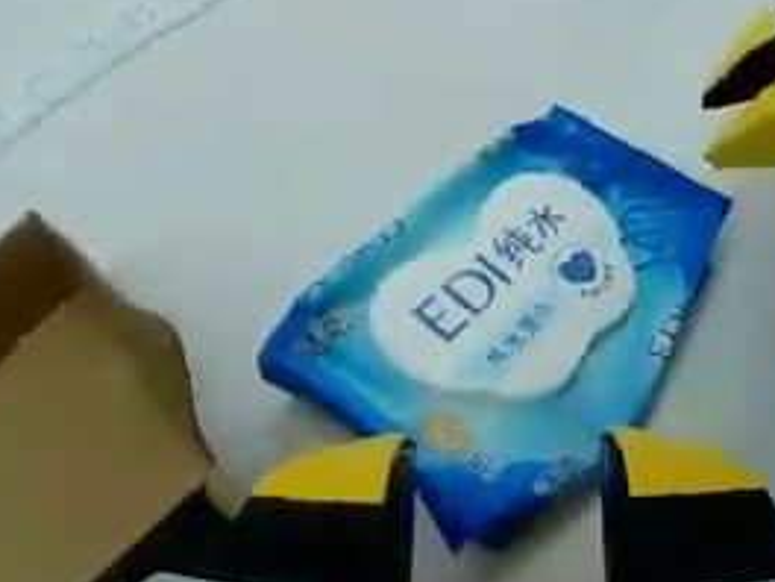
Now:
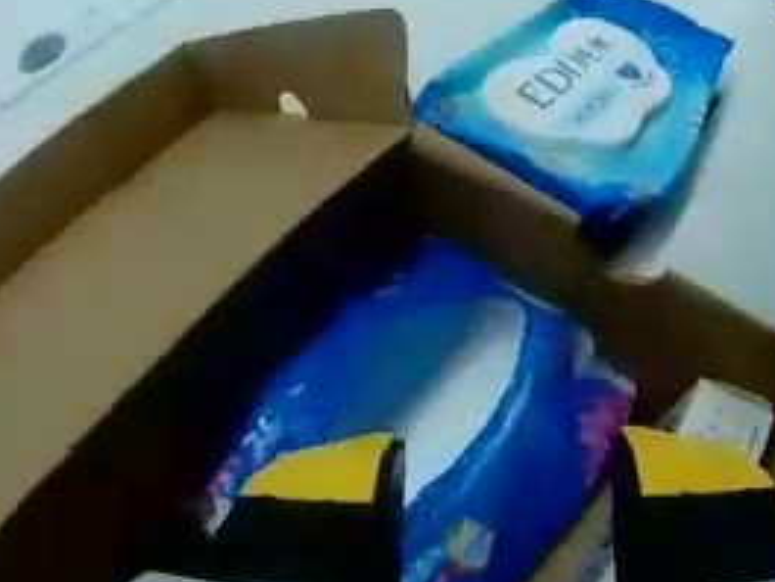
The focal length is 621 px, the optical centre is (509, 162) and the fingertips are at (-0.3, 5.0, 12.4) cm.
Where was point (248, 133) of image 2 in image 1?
[83, 361]
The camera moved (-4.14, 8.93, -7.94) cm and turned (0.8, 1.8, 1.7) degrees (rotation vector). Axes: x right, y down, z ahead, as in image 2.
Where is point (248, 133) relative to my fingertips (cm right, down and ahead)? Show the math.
Same point in image 1: (83, 361)
Lens distortion: too large to triangulate
Estimated depth ≈ 24.4 cm
Right of the camera ≈ -11.0 cm
Down from the camera ≈ -1.2 cm
Offset = (right, down, depth) - fingertips = (-11.0, -1.2, 24.4) - (-0.3, 5.0, 12.4) = (-10.7, -6.2, 12.0) cm
If I closed now, would that point be between the fingertips? no
